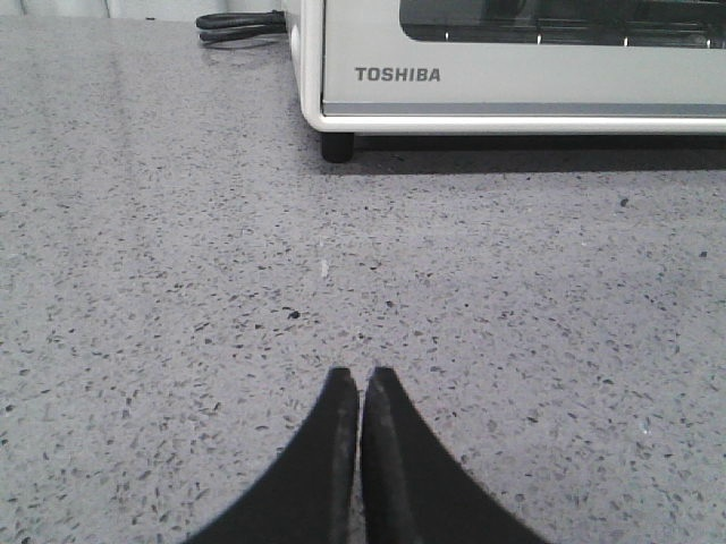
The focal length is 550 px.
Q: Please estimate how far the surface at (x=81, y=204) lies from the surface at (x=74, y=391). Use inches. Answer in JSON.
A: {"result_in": 4.3}
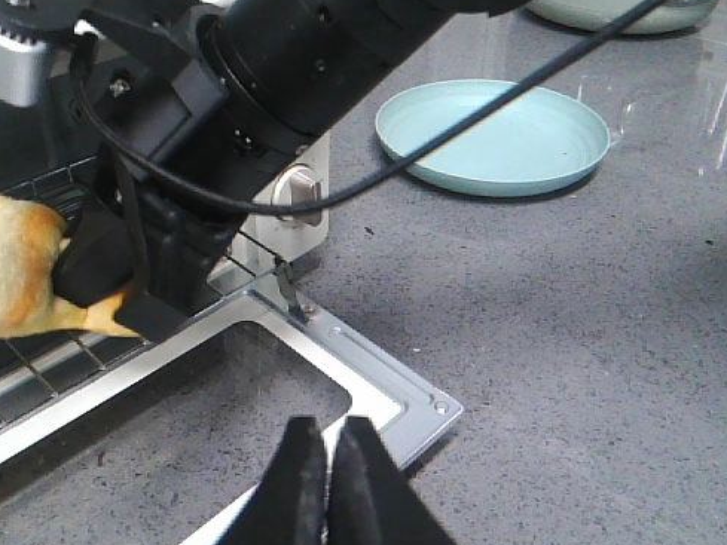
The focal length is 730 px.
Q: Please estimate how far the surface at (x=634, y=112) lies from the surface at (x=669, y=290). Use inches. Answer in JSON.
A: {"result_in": 10.8}
